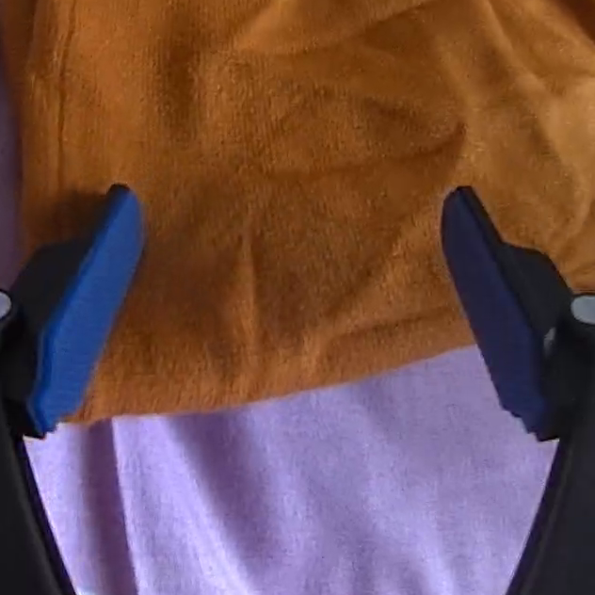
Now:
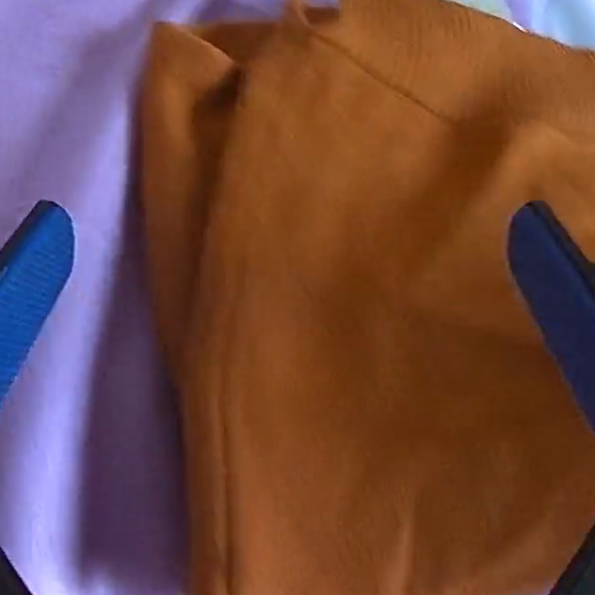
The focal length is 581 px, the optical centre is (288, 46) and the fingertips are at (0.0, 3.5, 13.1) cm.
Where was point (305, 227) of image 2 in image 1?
out of view
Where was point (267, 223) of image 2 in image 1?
out of view
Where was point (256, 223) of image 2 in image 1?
out of view
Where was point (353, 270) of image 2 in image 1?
[175, 24]
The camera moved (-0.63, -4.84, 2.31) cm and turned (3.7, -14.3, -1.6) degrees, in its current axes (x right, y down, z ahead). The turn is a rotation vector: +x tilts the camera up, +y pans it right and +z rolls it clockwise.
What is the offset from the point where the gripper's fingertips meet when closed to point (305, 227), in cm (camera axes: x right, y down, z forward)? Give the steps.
In image 1: out of view, so can't triangulate
Depth: about 14.1 cm
Right of the camera = (x - centre x) * depth / focal length = (305 - 288) * 14.1 / 581 = 0.4 cm
Down from the camera = (y - centre y) * depth / focal length = (227 - 46) * 14.1 / 581 = 4.4 cm
Offset = (right, down, depth) - fingertips = (0.4, 4.4, 14.1) - (0.0, 3.5, 13.1) = (0.4, 0.9, 1.0) cm
Between the fingers? maybe
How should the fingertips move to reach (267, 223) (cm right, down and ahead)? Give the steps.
In image 1: out of view, so can't triangulate
Depth: about 13.6 cm
Right of the camera: about -0.5 cm
Down from the camera: about 4.3 cm
Offset = (right, down, depth) - fingertips = (-0.5, 4.3, 13.6) - (0.0, 3.5, 13.1) = (-0.5, 0.8, 0.5) cm
Between the fingers? yes
